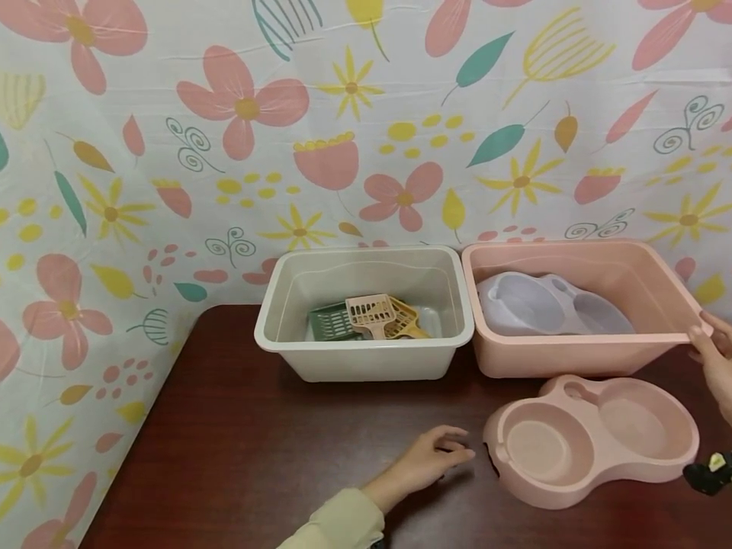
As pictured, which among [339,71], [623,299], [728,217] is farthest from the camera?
[623,299]

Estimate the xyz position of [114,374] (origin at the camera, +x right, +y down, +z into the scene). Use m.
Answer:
(-0.362, 0.161, 0.546)

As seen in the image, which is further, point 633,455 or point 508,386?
point 508,386

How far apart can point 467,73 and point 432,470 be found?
0.514 m

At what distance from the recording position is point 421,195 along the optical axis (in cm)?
55.5

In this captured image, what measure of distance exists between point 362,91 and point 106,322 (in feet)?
1.611

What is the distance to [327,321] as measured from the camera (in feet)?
2.506

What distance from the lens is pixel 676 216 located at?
0.549m

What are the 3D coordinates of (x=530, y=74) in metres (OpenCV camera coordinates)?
(0.183, -0.247, 0.394)

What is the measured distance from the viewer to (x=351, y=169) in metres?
0.516

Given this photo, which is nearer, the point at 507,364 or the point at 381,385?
the point at 507,364

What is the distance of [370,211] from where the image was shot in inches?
23.31

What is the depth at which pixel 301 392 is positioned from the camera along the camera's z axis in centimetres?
67.3

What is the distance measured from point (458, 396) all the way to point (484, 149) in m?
0.444

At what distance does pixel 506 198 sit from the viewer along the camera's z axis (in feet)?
1.809

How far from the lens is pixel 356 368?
0.610m

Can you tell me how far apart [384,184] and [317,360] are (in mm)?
324

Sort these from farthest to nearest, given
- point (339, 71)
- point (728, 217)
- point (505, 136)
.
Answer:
point (728, 217), point (505, 136), point (339, 71)

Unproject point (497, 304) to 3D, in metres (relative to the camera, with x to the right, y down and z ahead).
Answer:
(0.205, 0.052, 0.551)

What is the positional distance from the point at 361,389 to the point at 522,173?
1.583 feet

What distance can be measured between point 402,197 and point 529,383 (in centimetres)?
41.6

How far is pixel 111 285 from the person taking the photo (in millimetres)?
552

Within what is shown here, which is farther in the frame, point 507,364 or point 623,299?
point 623,299
